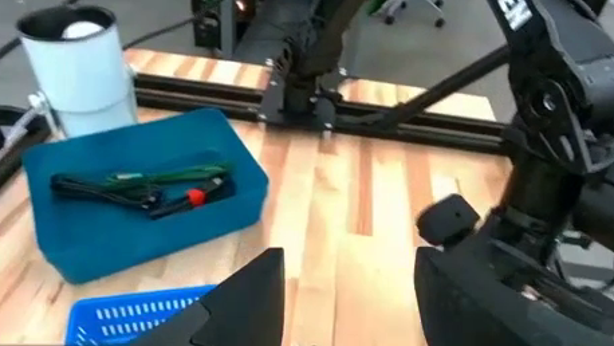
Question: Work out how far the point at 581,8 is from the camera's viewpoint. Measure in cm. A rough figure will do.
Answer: 33

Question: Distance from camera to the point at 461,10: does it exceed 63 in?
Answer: yes

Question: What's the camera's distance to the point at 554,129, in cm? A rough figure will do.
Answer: 31

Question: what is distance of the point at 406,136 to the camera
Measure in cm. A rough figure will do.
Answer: 73

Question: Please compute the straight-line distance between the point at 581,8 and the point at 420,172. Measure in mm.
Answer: 367

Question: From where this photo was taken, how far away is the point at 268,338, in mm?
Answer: 83

